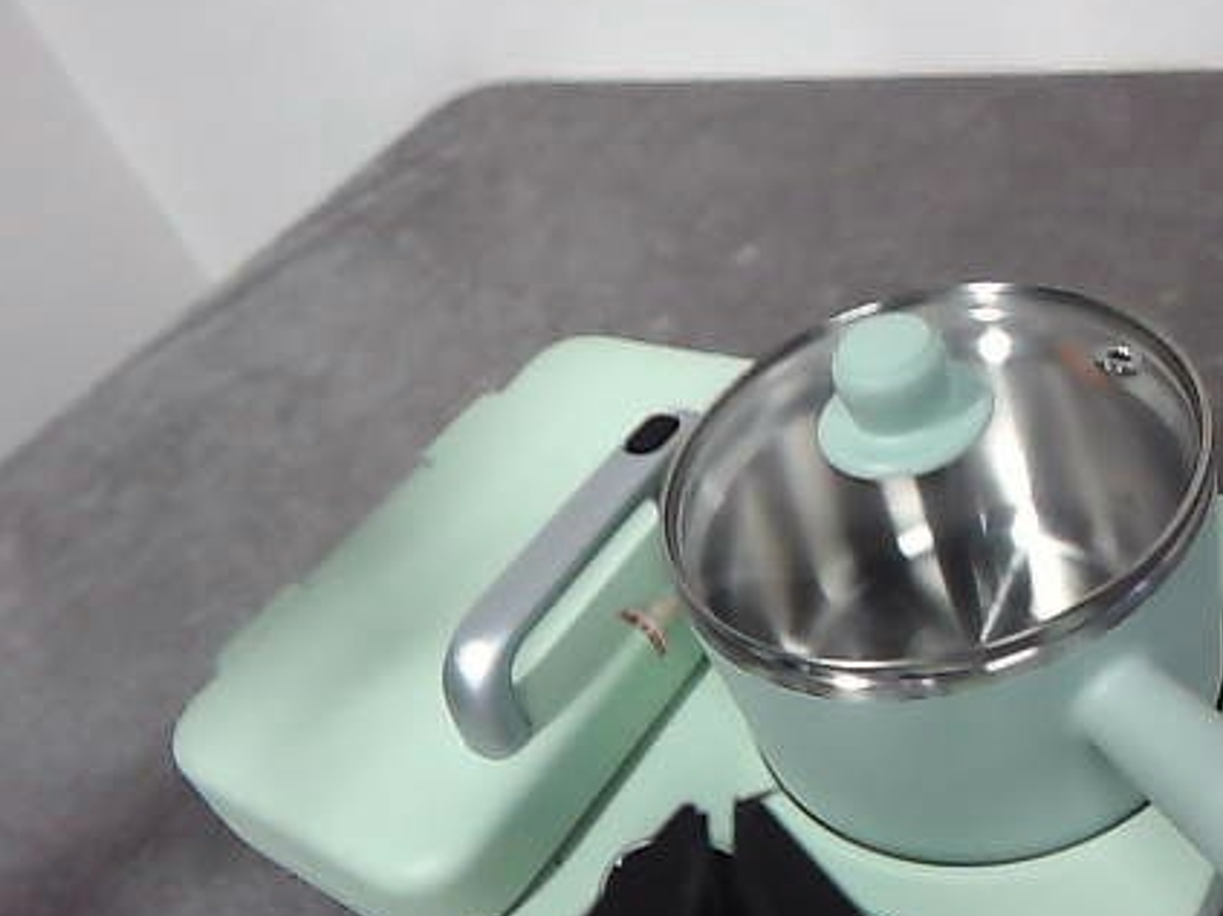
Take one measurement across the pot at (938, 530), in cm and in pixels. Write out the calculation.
True span ≈ 14.5 cm
Opposite edges: (876, 847), (1213, 455)
Apparent span = √((1213 − 876)² + (847 − 455)²) = 517 px
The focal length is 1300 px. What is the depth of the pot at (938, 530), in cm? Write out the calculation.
Depth = focal length × true span ÷ apparent span = 1300 × 14.5 ÷ 517 = 36.5 cm
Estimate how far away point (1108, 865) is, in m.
0.362
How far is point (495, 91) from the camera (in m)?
1.068
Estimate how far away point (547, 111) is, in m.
1.003
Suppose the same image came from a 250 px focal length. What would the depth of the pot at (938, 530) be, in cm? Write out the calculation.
Depth = focal length × true span ÷ apparent span = 250 × 14.5 ÷ 517 = 7.0 cm
